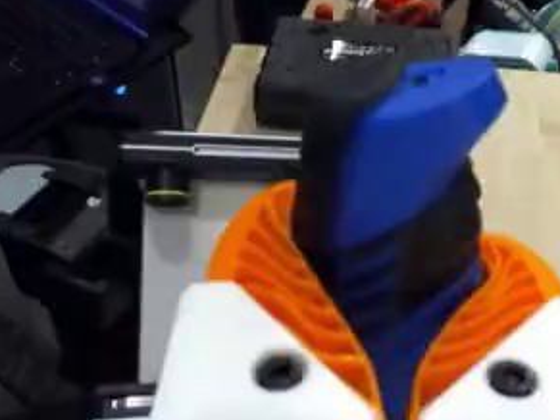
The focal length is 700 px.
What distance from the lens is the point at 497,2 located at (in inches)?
44.63

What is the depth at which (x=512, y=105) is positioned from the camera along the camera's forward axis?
2.859 feet

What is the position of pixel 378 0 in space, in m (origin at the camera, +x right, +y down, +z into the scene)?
(0.172, -0.367, 1.210)

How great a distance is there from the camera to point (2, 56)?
0.94 metres

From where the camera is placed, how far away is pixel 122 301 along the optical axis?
16.71 inches

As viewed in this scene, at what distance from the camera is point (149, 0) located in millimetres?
938

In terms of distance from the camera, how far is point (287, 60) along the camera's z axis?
83.1cm

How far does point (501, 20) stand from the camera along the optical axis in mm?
1104

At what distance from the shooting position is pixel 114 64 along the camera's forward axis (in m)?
0.92

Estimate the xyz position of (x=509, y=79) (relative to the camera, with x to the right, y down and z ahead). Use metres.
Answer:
(0.307, -0.175, 0.911)

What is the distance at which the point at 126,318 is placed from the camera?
1.408 feet

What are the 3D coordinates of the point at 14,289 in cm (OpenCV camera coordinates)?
(-17.1, 5.1, 48.9)

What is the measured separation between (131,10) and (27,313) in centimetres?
56.2
